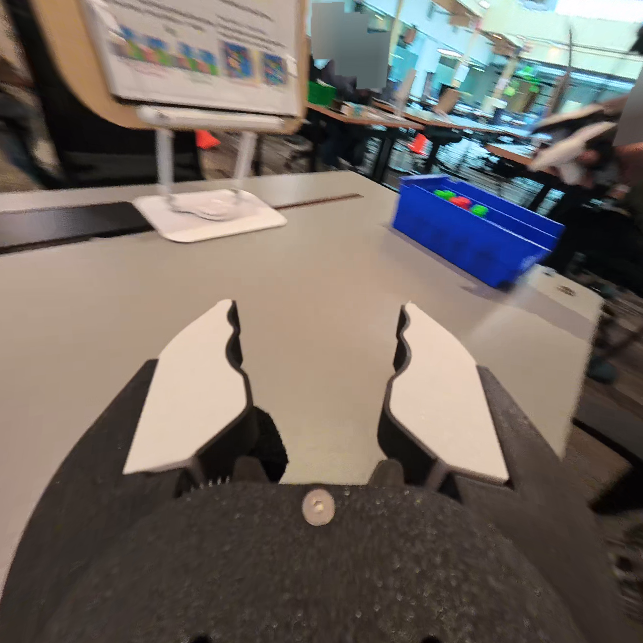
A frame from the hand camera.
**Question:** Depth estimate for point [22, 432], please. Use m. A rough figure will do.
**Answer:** Close to 0.20 m.

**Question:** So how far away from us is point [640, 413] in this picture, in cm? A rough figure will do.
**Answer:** It's about 143 cm away.

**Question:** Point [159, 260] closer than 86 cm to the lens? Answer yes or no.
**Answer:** Yes.

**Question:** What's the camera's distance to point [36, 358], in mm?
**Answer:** That's 245 mm.

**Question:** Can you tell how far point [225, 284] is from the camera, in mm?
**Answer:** It's roughly 371 mm from the lens.

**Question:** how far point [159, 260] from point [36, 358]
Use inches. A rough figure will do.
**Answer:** About 7 in.

